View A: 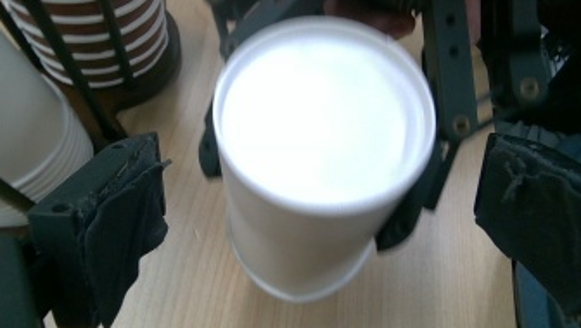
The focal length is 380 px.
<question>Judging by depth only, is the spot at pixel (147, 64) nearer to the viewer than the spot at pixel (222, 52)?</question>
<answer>no</answer>
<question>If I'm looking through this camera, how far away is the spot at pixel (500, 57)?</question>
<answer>121 mm</answer>
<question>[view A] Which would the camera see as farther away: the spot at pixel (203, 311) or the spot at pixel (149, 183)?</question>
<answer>the spot at pixel (203, 311)</answer>
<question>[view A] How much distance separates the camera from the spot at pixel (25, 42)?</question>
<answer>221 mm</answer>
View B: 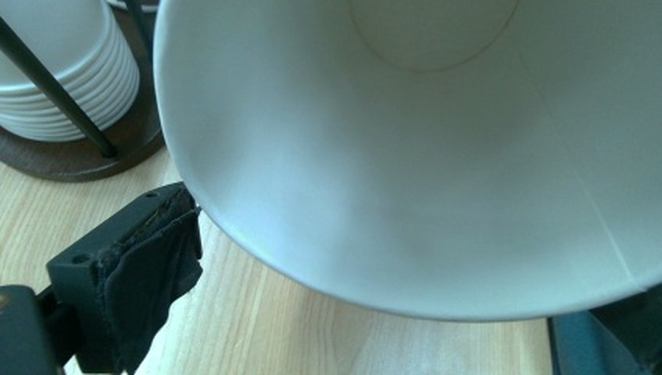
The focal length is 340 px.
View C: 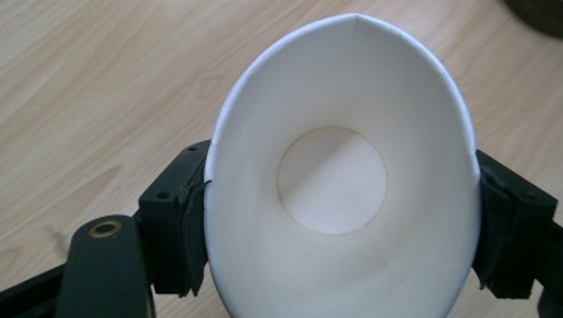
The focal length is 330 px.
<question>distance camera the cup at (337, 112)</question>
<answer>126 mm</answer>
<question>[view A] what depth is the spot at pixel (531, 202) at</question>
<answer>77 mm</answer>
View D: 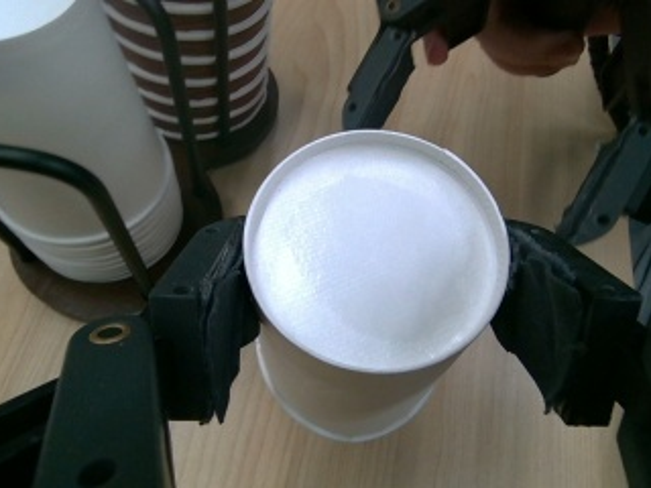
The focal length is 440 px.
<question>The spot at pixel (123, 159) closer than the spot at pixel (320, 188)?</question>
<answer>no</answer>
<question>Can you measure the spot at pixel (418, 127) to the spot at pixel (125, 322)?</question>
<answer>279 mm</answer>
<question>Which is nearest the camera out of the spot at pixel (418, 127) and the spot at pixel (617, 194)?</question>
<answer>the spot at pixel (617, 194)</answer>
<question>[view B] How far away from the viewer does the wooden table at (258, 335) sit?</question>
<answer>177 mm</answer>
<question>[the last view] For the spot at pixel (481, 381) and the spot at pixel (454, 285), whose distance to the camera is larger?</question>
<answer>the spot at pixel (481, 381)</answer>
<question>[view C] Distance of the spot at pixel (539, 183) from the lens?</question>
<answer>191 mm</answer>
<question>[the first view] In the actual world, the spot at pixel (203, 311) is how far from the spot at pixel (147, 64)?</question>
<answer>161 mm</answer>
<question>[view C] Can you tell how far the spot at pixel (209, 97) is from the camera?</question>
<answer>210 mm</answer>
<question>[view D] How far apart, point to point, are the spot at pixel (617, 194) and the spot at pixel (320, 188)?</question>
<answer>98 mm</answer>
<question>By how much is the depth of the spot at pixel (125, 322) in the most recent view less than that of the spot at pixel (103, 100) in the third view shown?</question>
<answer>142 mm</answer>
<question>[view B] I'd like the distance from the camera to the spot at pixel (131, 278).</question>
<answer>64 mm</answer>
